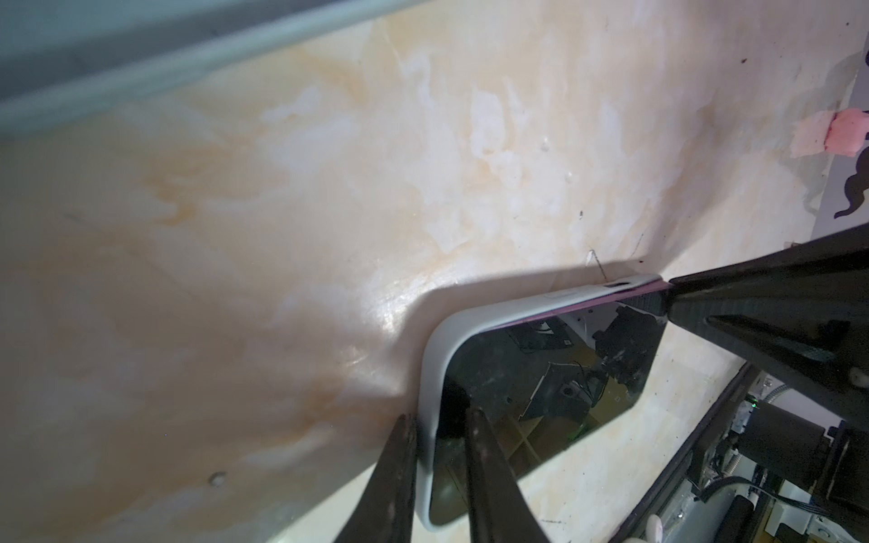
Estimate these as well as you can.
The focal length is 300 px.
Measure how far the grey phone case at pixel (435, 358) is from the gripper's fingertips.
Around 2.5 centimeters.
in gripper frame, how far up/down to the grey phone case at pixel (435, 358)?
Up by 2.4 centimeters.
